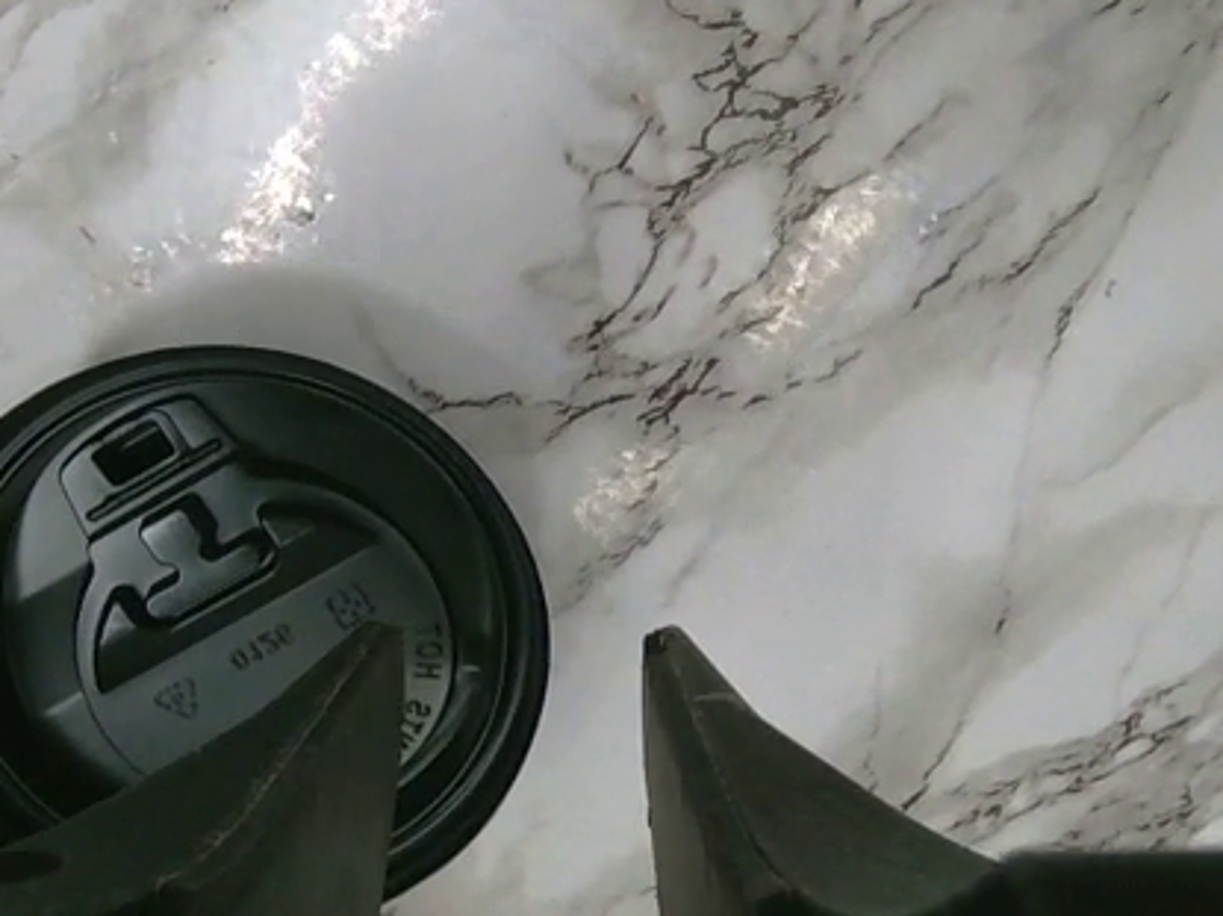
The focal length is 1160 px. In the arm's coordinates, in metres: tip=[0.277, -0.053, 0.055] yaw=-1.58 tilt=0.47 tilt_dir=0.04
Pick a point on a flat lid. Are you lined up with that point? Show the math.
Flat lid: at (210, 602)
Going straight down, the gripper lands at: (534, 554)
Offset right in the picture ~ -0.050 m
Offset up in the picture ~ -0.007 m
Picture right, in the arm's axes = (cos(yaw), sin(yaw)) = (cos(-1.58), sin(-1.58)) = (-0.009, -1.000)
Picture up, in the arm's axes = (-sin(yaw), cos(yaw)) = (1.000, -0.009)
Move = offset right * picture right + offset up * picture up = -0.050 * (-0.009, -1.000) + (-0.007) * (1.000, -0.009) = (-0.007, 0.050) m
New position = tip + move = (0.277, -0.053) + (-0.007, 0.050) = (0.270, -0.003) m
Distance to move = sqrt((-0.007)**2 + 0.050**2) = 0.050 m
Lined up (within 0.02 m)? 0.050 >= 0.02, so no
